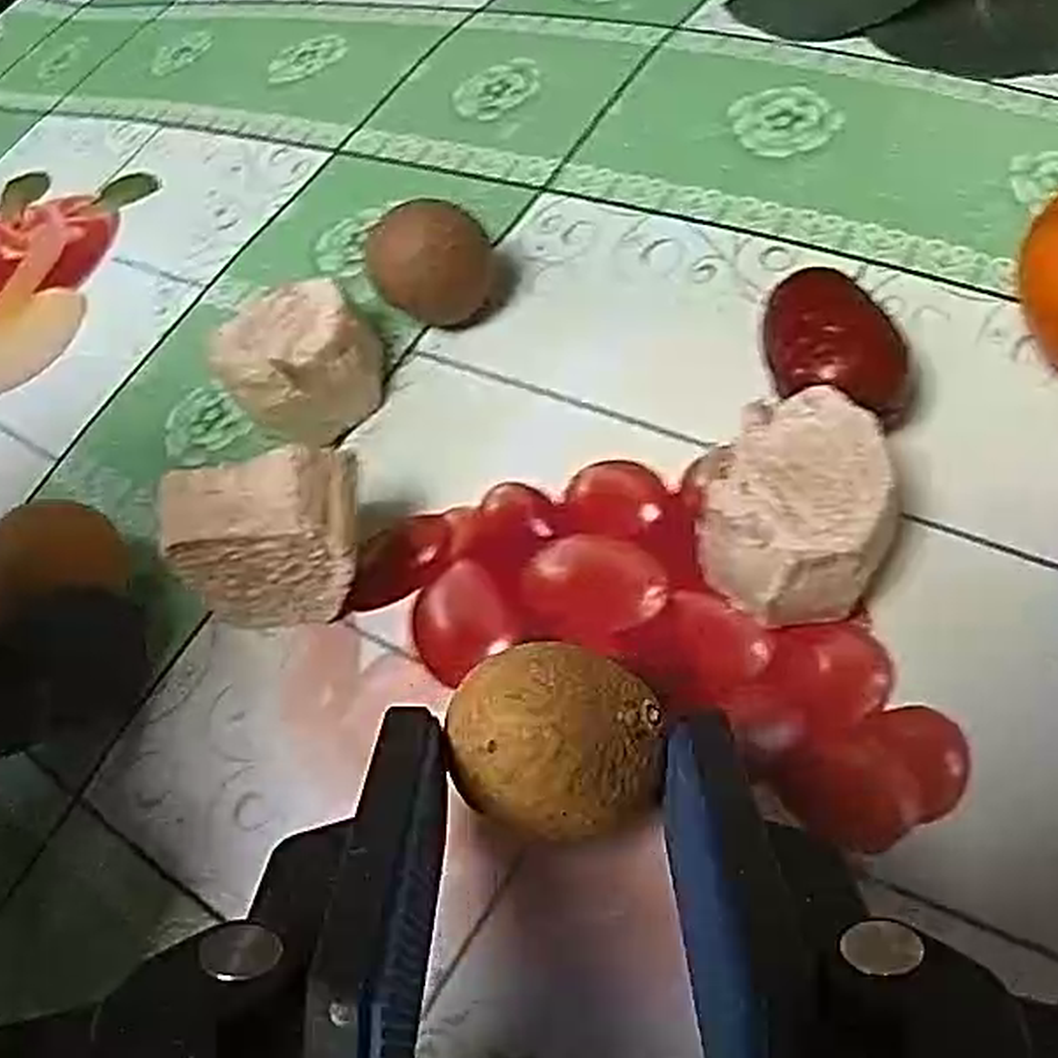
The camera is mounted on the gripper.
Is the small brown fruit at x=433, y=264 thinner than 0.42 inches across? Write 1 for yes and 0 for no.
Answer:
0
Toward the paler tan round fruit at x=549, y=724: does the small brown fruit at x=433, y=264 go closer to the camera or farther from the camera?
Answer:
closer
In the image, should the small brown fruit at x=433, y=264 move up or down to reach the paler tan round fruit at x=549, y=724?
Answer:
down
